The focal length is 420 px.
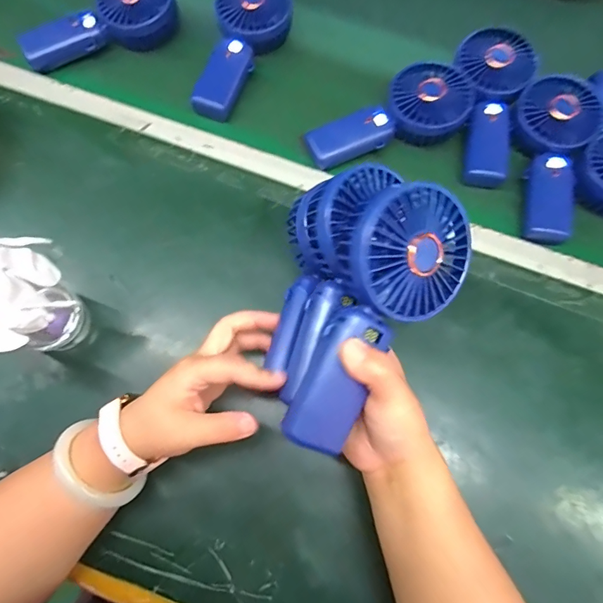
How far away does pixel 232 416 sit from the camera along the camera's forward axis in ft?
0.981

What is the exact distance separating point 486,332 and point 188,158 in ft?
1.161

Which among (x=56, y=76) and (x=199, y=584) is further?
(x=56, y=76)

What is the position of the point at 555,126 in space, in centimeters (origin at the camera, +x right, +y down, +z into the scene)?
(26.7, -18.4, 43.9)

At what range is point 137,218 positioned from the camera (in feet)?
1.428

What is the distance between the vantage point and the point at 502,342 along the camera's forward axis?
394 mm

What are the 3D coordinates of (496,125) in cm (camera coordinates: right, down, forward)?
(21.2, -19.1, 45.2)

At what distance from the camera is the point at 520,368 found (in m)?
0.386

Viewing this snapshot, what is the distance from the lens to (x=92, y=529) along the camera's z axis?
0.326 m

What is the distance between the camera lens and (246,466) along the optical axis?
382mm

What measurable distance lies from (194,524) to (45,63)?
20.92 inches

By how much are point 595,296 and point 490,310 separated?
103 mm

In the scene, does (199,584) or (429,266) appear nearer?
(429,266)

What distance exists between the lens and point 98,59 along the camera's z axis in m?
0.505

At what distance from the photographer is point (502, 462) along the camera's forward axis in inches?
14.77

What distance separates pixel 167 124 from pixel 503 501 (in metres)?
0.512

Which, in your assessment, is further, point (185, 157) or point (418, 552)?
point (185, 157)

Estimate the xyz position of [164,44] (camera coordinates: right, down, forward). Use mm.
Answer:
(-168, -316, 512)

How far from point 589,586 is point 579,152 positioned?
40.1 centimetres

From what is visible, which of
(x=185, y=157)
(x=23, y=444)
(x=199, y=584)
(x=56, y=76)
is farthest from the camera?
(x=56, y=76)

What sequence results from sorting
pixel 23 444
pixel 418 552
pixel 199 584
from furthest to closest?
pixel 23 444 > pixel 199 584 > pixel 418 552

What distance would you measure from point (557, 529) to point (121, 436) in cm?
36.5

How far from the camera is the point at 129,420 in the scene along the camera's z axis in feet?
1.026
